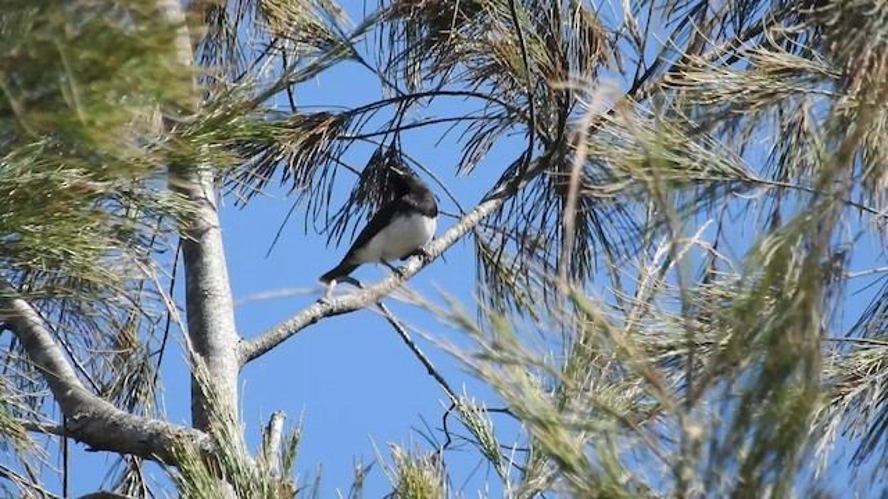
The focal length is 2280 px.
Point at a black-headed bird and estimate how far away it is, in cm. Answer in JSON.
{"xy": [393, 228], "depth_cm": 287.4}
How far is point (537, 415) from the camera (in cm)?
150.3
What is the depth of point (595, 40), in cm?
220.9
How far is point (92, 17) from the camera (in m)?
1.44
